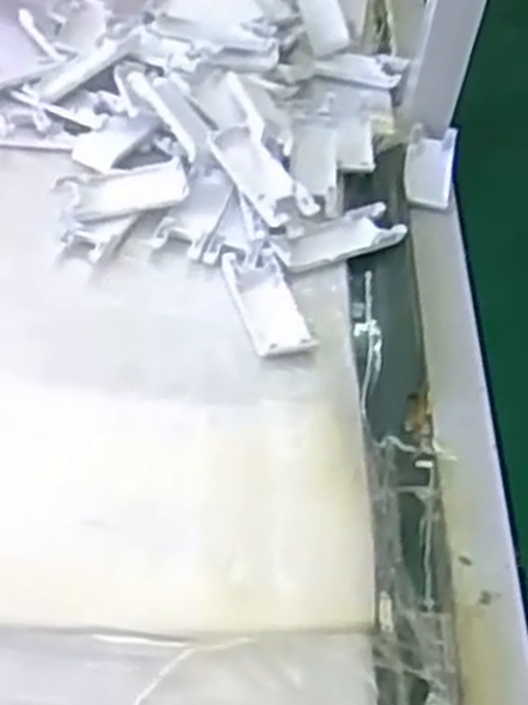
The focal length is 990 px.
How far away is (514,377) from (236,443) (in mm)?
290

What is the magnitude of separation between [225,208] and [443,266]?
18.9 cm

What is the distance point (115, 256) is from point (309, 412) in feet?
0.655

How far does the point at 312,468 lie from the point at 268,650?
126 mm

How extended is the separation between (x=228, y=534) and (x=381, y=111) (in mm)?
489

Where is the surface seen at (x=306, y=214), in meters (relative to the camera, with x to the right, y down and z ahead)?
(0.032, -0.106, 0.772)

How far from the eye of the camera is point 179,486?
0.593m

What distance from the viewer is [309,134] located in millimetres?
846

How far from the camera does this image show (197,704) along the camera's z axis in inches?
19.88

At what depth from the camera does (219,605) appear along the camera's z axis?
1.771ft

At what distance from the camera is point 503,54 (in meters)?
0.990

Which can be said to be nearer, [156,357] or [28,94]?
[156,357]

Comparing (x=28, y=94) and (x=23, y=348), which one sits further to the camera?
(x=28, y=94)

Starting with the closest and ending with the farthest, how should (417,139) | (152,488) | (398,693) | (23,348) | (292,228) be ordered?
(398,693)
(152,488)
(23,348)
(292,228)
(417,139)

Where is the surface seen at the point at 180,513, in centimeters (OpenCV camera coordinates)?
(-4.9, 9.5, 58.0)

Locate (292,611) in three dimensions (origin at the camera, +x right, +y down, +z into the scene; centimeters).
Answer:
(1.6, 14.3, 54.4)

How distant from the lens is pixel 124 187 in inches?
30.32

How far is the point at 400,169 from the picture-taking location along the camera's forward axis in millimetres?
872

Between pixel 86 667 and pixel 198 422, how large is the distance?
18.3cm

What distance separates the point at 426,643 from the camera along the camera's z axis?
1.816 ft

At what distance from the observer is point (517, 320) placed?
31.81 inches

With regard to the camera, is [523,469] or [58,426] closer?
[58,426]

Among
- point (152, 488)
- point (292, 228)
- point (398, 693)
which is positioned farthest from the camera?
point (292, 228)
